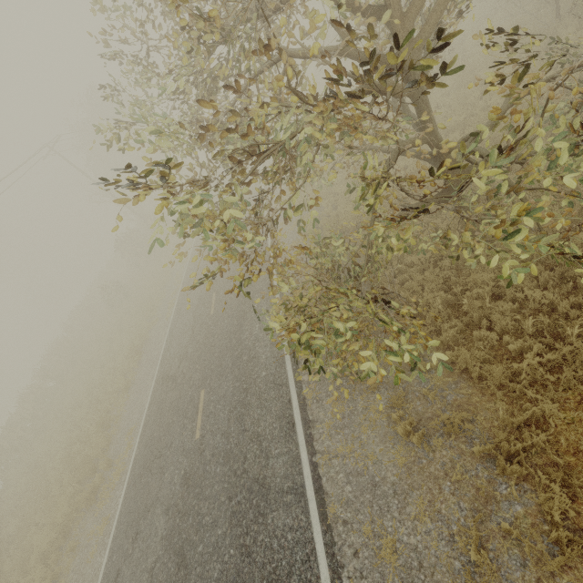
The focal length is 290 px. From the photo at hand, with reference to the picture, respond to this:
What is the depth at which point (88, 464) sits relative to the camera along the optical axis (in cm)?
1195

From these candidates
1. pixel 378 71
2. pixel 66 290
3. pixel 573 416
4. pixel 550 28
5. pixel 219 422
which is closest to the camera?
pixel 378 71

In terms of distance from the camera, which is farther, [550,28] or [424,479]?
[550,28]

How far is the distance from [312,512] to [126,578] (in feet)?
19.2

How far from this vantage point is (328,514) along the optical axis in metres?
5.84

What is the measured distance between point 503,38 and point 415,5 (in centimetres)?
1335

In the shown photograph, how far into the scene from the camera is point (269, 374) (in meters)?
9.04

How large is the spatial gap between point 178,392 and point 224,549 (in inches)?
239

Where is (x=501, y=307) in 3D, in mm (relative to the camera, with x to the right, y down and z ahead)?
(4468, 339, 6203)

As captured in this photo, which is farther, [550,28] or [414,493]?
[550,28]

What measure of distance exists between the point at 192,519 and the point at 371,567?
4694 mm

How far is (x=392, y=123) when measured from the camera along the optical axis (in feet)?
11.5

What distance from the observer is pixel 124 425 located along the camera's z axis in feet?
42.4

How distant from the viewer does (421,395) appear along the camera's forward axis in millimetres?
6195

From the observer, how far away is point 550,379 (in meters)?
4.89

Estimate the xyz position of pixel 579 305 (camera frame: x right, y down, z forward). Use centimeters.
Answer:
(543, 27, 549)

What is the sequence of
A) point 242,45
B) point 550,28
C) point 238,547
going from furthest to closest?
point 550,28, point 238,547, point 242,45

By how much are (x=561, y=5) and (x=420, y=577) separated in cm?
1977

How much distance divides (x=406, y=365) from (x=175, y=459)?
765cm

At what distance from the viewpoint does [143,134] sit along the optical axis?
10.1ft

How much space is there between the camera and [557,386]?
16.8 feet

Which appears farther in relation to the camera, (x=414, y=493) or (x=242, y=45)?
(x=414, y=493)
